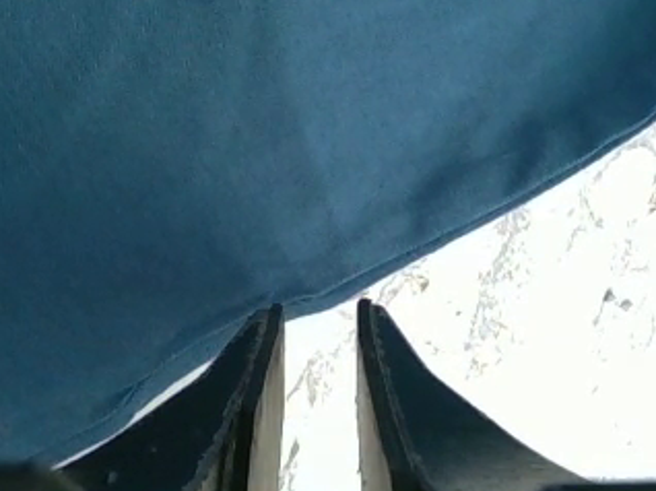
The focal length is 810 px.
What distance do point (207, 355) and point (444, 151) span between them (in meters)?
0.065

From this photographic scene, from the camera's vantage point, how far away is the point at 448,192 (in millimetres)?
176

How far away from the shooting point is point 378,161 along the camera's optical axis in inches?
6.50

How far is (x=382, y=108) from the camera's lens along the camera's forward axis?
0.161 meters

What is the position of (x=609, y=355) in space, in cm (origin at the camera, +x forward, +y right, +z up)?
(23.0, 8.0, -3.1)

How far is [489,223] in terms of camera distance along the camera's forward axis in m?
0.188

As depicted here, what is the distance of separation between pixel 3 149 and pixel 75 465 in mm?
69

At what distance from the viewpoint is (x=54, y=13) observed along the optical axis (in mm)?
125

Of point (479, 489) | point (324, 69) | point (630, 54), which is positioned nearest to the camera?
point (479, 489)

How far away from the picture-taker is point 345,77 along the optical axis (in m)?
0.154

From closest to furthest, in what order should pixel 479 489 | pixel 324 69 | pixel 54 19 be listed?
pixel 479 489 → pixel 54 19 → pixel 324 69

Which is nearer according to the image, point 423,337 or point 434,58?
point 434,58

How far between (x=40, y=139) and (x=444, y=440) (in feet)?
0.278

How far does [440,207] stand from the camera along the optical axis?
17.6cm

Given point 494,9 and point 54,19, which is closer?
point 54,19

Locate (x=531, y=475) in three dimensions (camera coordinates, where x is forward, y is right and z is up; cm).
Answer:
(7.5, 1.9, -2.1)

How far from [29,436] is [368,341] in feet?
0.235

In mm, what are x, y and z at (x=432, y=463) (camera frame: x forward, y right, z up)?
(79, 10, -21)

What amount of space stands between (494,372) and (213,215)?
94mm

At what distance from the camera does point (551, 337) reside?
0.215m

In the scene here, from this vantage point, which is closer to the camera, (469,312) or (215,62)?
(215,62)

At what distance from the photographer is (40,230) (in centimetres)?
13.9

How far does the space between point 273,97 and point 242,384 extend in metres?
0.064
